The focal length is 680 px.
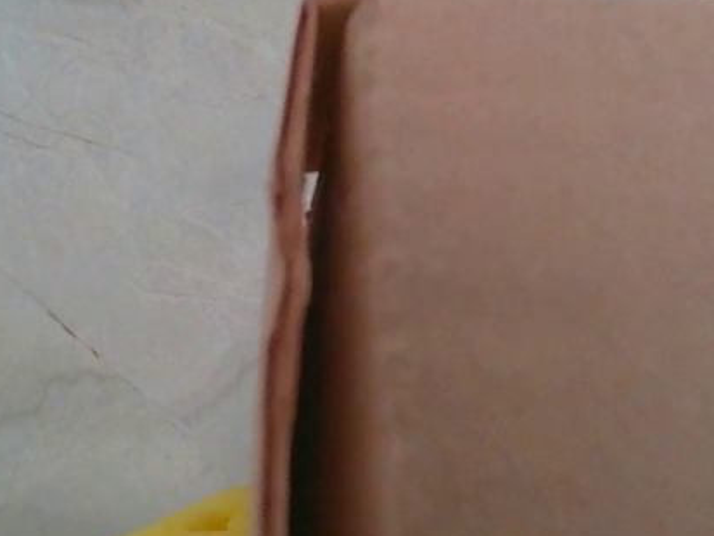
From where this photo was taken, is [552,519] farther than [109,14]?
No

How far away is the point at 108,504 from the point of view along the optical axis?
15.8cm

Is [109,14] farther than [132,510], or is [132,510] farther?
[109,14]

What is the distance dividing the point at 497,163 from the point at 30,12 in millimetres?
187

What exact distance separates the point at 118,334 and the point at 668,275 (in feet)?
0.491

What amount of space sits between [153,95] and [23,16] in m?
0.045

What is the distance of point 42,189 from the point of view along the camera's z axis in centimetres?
17.5

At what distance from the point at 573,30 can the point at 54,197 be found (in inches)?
5.96

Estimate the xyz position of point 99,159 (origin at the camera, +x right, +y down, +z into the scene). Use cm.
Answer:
(-7.6, -3.2, 19.3)

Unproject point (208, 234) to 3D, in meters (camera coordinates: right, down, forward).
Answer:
(-0.048, -0.011, 0.213)

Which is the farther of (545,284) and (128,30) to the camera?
(128,30)

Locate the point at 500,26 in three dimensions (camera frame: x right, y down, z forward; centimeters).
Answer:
(1.3, -2.2, 6.5)

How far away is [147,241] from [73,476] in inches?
2.79

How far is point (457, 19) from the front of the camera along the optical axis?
0.210ft

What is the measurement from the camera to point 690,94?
64 millimetres

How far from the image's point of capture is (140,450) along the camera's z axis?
169mm

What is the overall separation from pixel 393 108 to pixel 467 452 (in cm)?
2.9

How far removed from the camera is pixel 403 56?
0.061 metres

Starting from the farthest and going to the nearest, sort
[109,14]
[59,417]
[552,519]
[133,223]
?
[109,14] > [133,223] > [59,417] > [552,519]

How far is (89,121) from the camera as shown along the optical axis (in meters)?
0.195

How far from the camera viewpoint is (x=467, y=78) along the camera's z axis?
0.061 m

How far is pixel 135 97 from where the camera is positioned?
212 mm

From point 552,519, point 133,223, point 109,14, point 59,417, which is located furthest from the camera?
point 109,14
